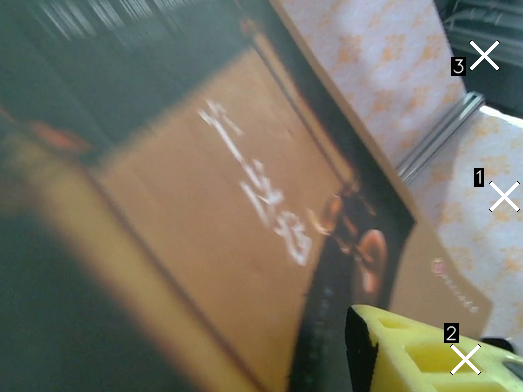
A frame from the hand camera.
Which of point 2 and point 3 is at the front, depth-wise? Point 2.
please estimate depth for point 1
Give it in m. 0.654 m.
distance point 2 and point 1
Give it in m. 0.720 m.
